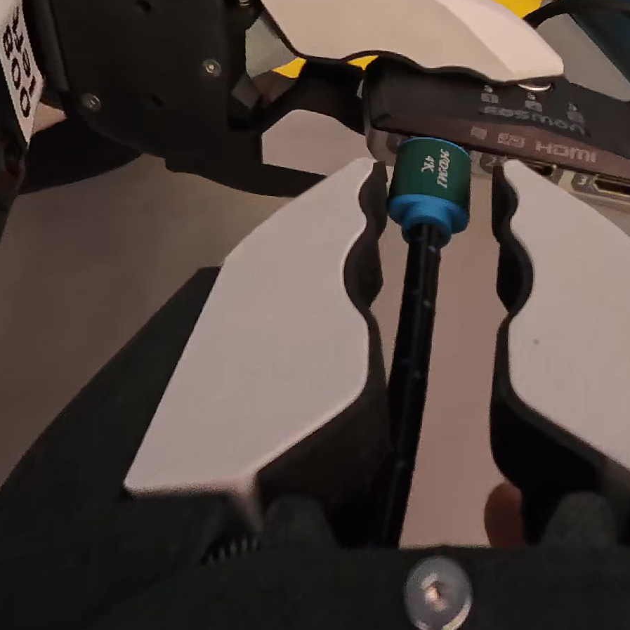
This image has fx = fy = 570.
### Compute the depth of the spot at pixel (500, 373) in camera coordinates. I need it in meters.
Approximately 0.075 m.

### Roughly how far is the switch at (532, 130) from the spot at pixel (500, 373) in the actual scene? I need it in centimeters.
Roughly 10.0 cm.

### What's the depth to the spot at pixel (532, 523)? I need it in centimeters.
Depth: 29.4 cm.

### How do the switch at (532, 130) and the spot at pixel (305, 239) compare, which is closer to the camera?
That's the spot at pixel (305, 239).

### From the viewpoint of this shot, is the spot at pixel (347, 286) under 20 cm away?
yes

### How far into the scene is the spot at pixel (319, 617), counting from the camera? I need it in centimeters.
Its depth is about 5.6 cm.

